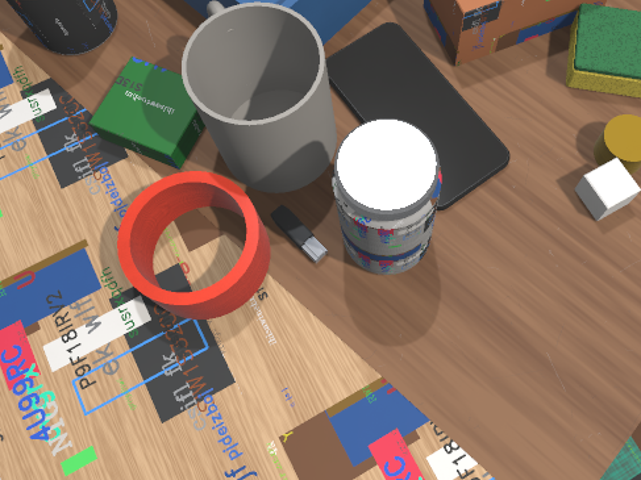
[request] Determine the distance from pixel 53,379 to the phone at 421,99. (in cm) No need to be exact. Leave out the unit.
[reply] 33
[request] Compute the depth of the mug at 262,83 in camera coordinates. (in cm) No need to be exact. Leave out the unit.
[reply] 53
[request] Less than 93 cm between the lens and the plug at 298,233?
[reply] Yep
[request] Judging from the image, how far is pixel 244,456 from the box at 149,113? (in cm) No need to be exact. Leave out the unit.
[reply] 25
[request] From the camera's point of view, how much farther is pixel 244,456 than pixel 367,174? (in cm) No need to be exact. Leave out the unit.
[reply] 9
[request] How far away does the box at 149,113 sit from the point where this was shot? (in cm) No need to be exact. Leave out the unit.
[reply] 52
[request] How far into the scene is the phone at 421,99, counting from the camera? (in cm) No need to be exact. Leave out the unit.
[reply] 52
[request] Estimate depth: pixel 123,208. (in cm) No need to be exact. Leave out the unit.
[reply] 53
